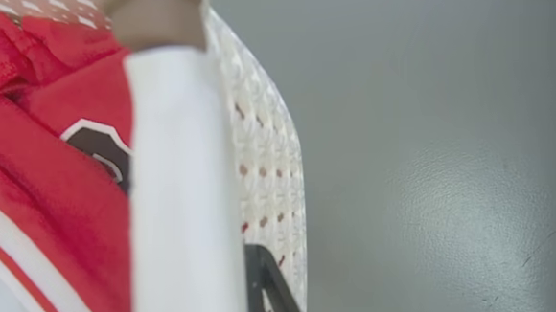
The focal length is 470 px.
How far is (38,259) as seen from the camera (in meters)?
0.132

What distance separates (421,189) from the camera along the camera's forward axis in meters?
0.204

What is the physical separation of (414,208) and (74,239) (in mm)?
136

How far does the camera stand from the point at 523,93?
199 mm

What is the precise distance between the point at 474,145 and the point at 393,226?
44mm

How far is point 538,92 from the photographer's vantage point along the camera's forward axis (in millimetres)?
198

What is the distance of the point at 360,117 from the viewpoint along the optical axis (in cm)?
21.1

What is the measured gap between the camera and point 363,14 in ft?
0.695

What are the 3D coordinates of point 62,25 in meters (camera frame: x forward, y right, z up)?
(0.160, -0.074, 0.046)

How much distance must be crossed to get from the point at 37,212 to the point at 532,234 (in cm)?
18.3

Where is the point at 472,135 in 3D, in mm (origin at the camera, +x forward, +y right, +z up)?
(202, 75, 7)

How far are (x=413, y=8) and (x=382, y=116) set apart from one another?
0.144ft

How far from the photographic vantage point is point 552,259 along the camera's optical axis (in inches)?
7.60

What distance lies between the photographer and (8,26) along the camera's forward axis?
0.156 m

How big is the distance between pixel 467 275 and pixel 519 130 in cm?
5.9

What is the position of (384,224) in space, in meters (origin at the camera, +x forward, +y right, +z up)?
(0.207, 0.045, -0.029)

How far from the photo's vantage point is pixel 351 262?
20.8 centimetres

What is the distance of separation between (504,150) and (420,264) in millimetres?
54
